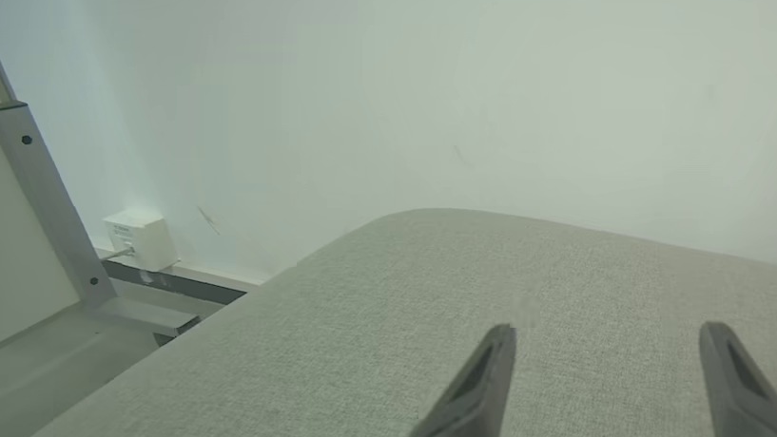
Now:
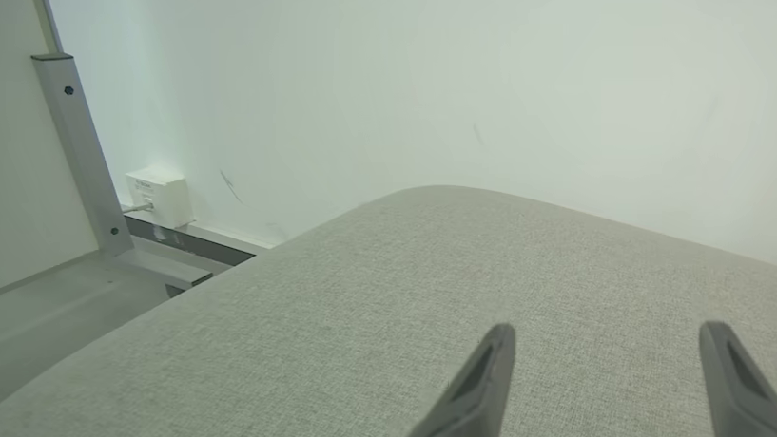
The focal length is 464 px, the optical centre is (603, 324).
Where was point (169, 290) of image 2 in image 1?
[158, 338]
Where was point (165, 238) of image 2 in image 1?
[152, 281]
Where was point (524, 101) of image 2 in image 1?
[504, 105]
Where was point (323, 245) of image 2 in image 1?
[284, 297]
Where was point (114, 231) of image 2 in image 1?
[94, 281]
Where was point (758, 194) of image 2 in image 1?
[768, 184]
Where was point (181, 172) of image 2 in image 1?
[159, 212]
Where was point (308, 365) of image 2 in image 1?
out of view
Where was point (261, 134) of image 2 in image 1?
[233, 166]
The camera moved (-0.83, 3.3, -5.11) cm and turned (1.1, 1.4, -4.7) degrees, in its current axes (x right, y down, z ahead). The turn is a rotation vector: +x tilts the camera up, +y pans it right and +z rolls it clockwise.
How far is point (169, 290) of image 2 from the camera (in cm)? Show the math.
In image 1: (158, 338)
Lens distortion: too large to triangulate
Depth ≈ 75.4 cm
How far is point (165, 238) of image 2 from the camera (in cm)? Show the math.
In image 1: (152, 281)
Lens distortion: too large to triangulate
Depth ≈ 85.0 cm
